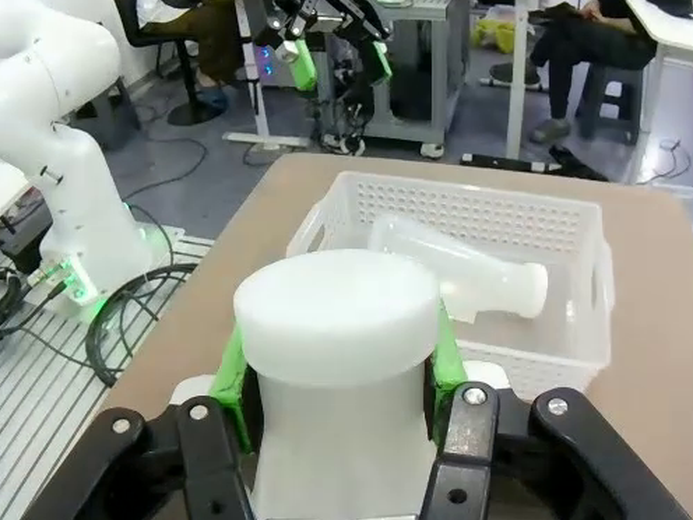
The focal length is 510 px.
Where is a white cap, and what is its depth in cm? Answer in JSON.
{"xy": [338, 318], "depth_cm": 10.7}
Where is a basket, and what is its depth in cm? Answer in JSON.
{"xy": [465, 213], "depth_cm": 54.0}
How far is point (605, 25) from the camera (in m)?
1.950
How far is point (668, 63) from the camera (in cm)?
311.2
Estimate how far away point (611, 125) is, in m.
2.352
